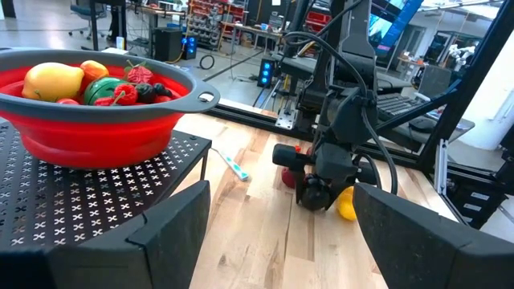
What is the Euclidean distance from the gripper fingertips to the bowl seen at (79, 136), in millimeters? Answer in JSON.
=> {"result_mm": 173}
